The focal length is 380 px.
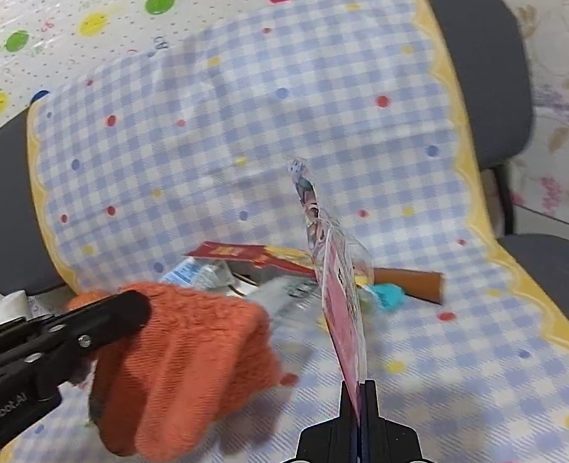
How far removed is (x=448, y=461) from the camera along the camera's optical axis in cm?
17.7

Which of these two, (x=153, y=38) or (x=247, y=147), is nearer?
(x=247, y=147)

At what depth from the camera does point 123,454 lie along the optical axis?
14.9cm

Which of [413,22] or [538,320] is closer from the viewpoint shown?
[538,320]

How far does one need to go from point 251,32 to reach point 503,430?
493mm

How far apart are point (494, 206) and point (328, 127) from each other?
9.69 inches

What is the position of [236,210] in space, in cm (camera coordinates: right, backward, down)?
(-5.9, -47.3, -2.7)

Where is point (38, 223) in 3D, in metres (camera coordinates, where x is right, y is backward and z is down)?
(-0.361, -0.475, -0.029)

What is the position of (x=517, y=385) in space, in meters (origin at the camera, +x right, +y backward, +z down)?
(0.156, -0.209, 0.101)

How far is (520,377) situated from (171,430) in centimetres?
22.7

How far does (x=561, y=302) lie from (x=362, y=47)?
362 mm

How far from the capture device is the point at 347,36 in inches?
16.97

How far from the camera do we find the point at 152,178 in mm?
454

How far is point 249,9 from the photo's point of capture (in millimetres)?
629

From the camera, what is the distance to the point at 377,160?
446 millimetres

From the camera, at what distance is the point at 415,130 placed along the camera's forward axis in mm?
432

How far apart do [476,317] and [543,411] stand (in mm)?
119

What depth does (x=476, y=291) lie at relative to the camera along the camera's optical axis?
0.328 meters

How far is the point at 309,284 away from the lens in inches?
14.90

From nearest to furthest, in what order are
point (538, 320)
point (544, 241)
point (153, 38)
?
point (538, 320) → point (544, 241) → point (153, 38)

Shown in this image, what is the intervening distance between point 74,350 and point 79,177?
401 mm

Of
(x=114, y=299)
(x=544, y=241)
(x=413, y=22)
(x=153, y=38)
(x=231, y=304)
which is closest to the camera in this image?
(x=114, y=299)

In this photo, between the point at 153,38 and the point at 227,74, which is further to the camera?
the point at 153,38
